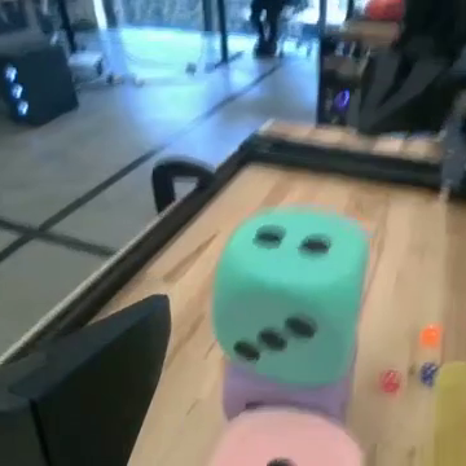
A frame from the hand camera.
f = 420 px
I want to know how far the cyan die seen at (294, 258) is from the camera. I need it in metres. about 0.230 m
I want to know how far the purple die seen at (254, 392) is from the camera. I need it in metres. about 0.260 m
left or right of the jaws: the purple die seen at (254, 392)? left
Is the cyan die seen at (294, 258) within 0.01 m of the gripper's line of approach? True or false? false
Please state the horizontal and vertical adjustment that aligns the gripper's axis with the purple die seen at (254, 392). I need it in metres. left: 0.033 m; down: 0.125 m
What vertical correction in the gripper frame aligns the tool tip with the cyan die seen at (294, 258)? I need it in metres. down: 0.034 m
